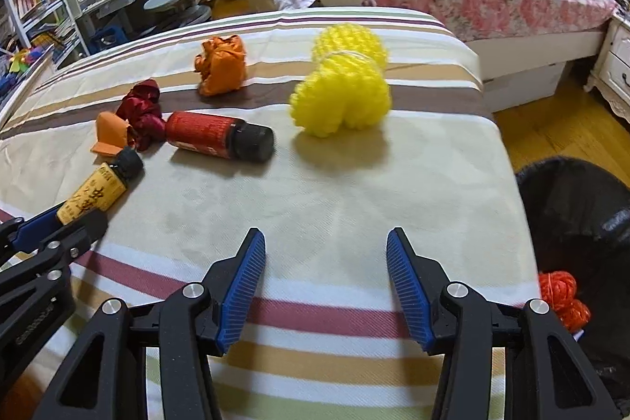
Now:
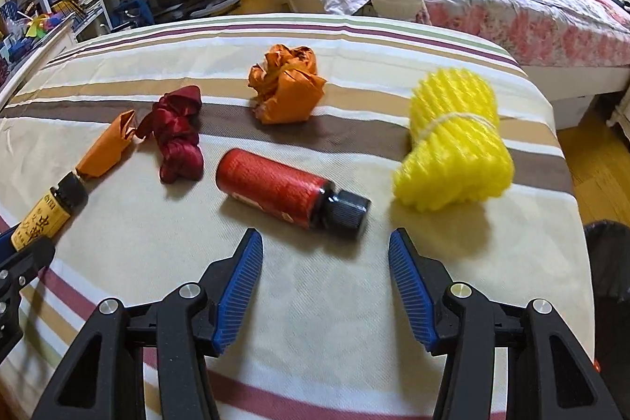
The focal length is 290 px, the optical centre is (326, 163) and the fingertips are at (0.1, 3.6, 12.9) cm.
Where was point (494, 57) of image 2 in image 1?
[416, 22]
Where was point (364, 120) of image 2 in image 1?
[283, 82]
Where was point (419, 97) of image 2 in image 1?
[314, 51]
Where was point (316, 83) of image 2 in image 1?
[238, 57]
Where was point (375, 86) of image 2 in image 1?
[298, 58]
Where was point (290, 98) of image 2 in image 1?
[220, 72]
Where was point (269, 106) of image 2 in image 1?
[207, 82]
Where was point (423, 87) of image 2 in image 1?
[316, 44]
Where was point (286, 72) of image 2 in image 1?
[216, 53]
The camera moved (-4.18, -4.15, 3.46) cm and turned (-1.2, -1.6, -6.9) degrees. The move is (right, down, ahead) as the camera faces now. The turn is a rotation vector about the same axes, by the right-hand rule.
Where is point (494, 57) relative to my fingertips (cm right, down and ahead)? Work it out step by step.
In image 1: (416, 22)
Lens distortion: too large to triangulate
Depth ≈ 24.0 cm
Right of the camera ≈ 16.7 cm
Down from the camera ≈ -10.5 cm
From the fingertips = (right, down, depth) - fingertips = (16.7, -10.5, 24.0) - (0.1, 3.6, 12.9) = (16.6, -14.1, 11.1) cm
Is that point where the fingertips would close? no
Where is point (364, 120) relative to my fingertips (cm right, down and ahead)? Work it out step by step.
In image 1: (283, 82)
Lens distortion: small
With the camera's turn undone = (283, 82) rotated by (1.2, 1.6, 6.9) degrees = (301, 72)
Shift in x = 301 - 364 = -63 px
Pixels from centre = 301 - 326 = -25 px
Depth = (focal length * move right - pixels from centre * move ahead) / shift = (290 * (-4.18) - (-25) * 3.46) / (-63) = (-1212.2 - (-86.5)) / (-63) = -1125.7 / (-63) = 17.9 cm
Right of the camera = (x - centre x) * depth / focal length = (364 - 326) * 17.9 / 290 = 2.3 cm
Down from the camera = (y - centre y) * depth / focal length = (120 - 163) * 17.9 / 290 = -2.7 cm
From the fingertips = (right, down, depth) - fingertips = (2.3, -2.7, 17.9) - (0.1, 3.6, 12.9) = (2.2, -6.3, 5.0) cm
Is that point where the fingertips would close? no
